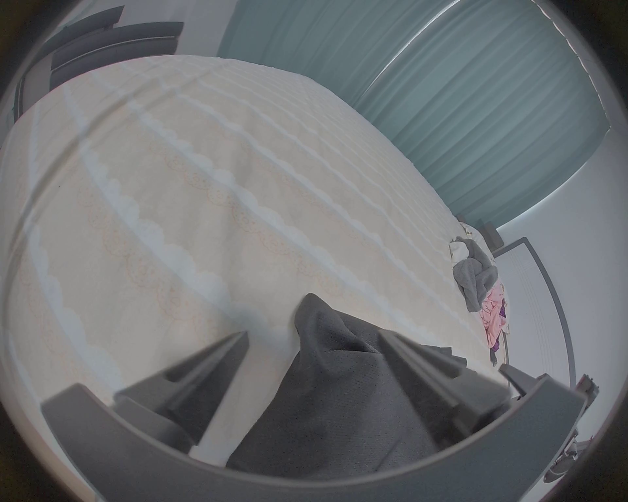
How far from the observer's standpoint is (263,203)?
0.472 feet

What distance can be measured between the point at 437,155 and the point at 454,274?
127.4 centimetres

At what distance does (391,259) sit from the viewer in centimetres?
21.2

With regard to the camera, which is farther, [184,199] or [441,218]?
[441,218]

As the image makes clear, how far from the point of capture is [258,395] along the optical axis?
3.05 inches

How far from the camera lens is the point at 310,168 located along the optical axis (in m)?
0.209

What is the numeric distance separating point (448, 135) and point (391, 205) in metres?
1.354

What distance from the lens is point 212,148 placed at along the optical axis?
0.139 m

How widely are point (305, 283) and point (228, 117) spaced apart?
0.760 ft

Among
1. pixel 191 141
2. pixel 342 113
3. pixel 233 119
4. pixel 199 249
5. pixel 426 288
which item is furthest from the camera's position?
pixel 342 113

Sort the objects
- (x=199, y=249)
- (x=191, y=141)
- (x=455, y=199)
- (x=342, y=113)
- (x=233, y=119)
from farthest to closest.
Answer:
1. (x=455, y=199)
2. (x=342, y=113)
3. (x=233, y=119)
4. (x=191, y=141)
5. (x=199, y=249)

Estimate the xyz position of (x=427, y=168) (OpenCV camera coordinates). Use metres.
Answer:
(0.962, -0.705, 1.183)

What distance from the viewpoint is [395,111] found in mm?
985

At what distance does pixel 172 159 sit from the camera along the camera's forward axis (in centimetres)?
11.0

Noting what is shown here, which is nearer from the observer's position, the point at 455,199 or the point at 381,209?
the point at 381,209

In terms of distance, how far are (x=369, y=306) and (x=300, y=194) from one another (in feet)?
0.434

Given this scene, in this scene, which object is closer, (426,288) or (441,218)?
(426,288)

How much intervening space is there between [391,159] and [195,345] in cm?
70.1

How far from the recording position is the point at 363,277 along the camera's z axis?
0.168 metres

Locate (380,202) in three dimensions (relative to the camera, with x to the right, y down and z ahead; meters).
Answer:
(0.117, -0.086, 0.278)

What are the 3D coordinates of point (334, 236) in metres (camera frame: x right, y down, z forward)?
(0.021, -0.016, 0.172)

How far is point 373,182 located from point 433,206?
481 mm

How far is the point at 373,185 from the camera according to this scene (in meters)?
0.298
